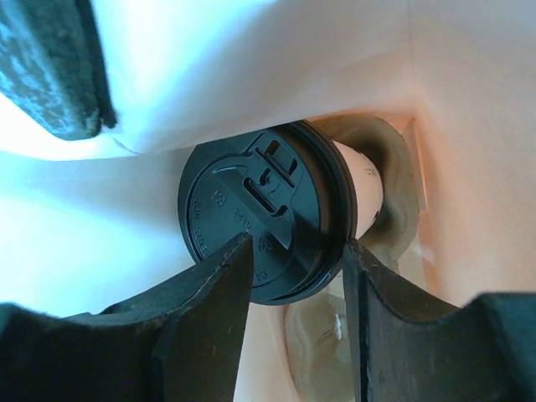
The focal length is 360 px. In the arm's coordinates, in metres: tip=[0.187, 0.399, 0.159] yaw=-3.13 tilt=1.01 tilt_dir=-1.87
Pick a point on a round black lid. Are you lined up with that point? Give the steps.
Round black lid: at (266, 186)
Where the gripper would land if lowered straight down: (281, 240)
Error right in the image ≈ -0.006 m
Error up in the image ≈ 0.025 m
Image right, in the arm's axes = (cos(yaw), sin(yaw)) = (cos(-3.13), sin(-3.13)) = (-1.000, -0.012)
Image up, in the arm's axes = (-sin(yaw), cos(yaw)) = (0.012, -1.000)
Move = error right × image right + error up × image up = -0.006 × (-1.000, -0.012) + 0.025 × (0.012, -1.000) = (0.006, -0.025) m
Goal = tip + move = (0.187, 0.399) + (0.006, -0.025) = (0.193, 0.374) m
Length of the move = √(0.006² + (-0.025)²) = 0.026 m
Lined up (within 0.02 m)? 0.026 ≥ 0.02, so no
